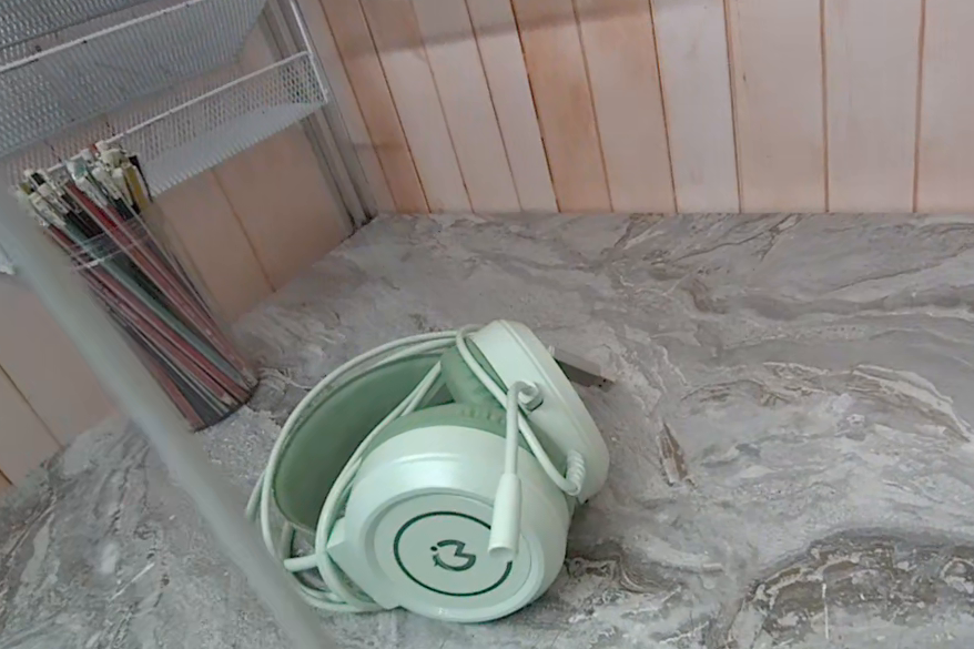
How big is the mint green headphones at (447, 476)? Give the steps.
Physical size ≈ 15.8 cm
Edges: (291, 571), (578, 398)
Apparent size = √((578 − 291)² + (571 − 398)²) = 335 px
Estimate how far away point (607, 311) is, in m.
0.561
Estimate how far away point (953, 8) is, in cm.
51.0
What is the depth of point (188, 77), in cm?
70.8
